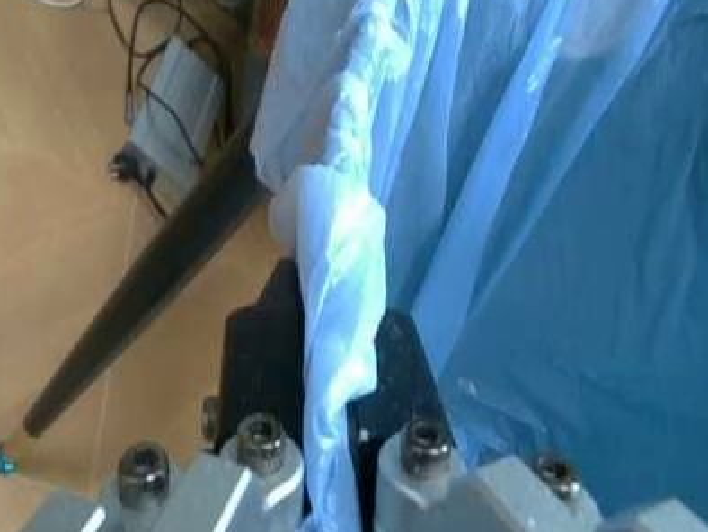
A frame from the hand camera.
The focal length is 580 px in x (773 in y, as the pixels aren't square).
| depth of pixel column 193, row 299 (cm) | 100.9 |
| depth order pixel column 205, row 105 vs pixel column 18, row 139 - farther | pixel column 205, row 105 |
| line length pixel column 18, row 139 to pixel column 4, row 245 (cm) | 15.1 |
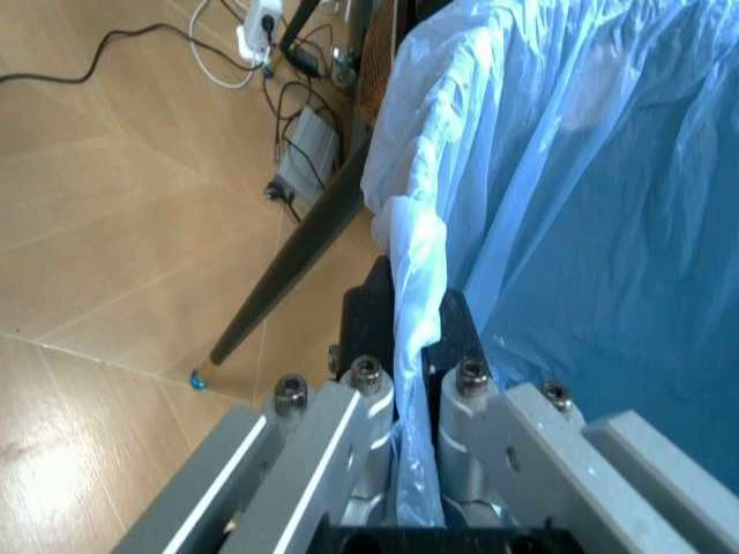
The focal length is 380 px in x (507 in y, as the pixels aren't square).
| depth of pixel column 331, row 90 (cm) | 131.5 |
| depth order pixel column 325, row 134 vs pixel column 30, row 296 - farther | pixel column 325, row 134 |
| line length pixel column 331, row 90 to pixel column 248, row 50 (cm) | 30.2 |
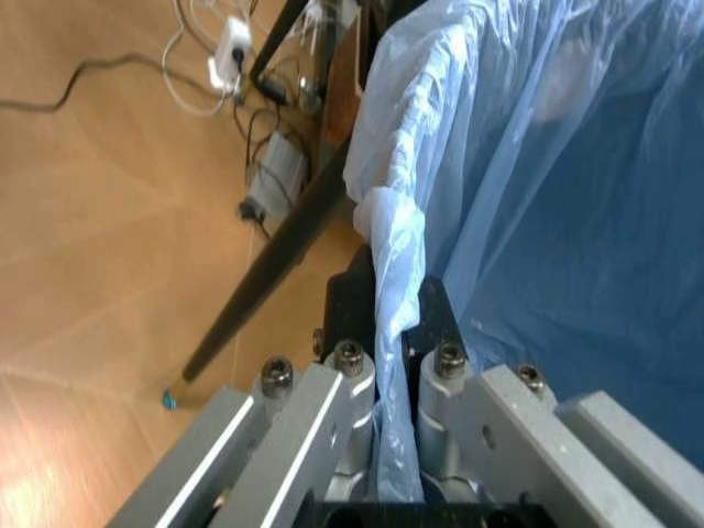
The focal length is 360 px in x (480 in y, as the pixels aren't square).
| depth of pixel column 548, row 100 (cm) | 17.3 |
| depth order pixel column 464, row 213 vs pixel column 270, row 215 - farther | pixel column 270, row 215 |
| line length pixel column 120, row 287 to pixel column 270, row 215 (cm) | 40.9 |
